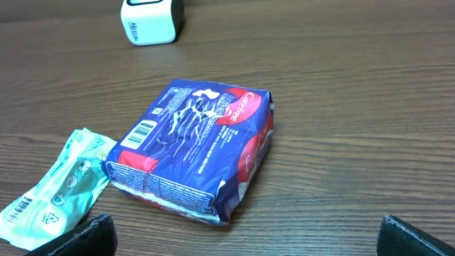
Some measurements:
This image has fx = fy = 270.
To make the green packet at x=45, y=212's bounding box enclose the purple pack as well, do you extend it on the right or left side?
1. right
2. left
1
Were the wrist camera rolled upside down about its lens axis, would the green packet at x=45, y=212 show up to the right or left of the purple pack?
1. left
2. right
2
